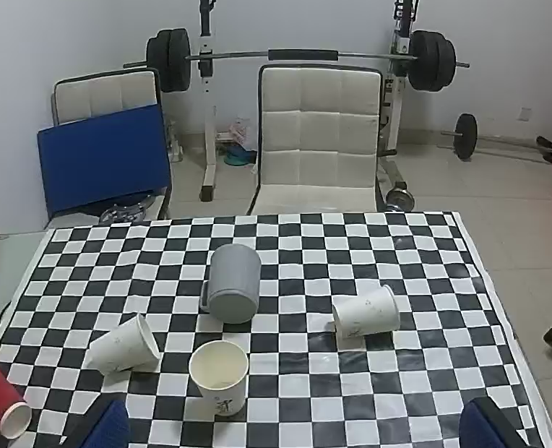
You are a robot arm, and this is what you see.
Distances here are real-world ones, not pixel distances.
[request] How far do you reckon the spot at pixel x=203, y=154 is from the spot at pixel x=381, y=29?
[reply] 1.29 metres
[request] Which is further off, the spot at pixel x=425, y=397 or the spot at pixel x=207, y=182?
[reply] the spot at pixel x=207, y=182
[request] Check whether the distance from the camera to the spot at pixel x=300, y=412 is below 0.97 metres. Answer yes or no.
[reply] yes
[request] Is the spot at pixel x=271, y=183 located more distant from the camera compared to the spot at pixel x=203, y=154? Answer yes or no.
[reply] no
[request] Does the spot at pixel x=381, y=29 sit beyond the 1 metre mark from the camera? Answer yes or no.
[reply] yes
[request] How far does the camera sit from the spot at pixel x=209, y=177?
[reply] 2.41 metres
